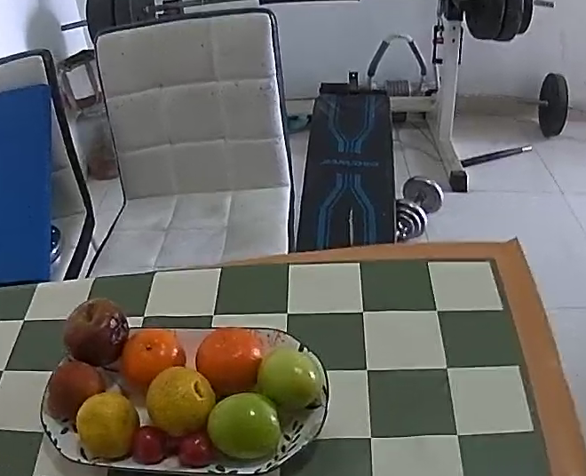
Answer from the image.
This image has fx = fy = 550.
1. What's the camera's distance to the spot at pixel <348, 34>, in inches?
about 84.9 in
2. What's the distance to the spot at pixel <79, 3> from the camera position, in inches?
about 82.6 in
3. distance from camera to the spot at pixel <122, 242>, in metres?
about 1.181 m
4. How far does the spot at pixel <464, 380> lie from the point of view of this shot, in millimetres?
about 505 mm
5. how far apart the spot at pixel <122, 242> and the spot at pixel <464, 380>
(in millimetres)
about 880 mm
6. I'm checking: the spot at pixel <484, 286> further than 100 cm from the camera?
no
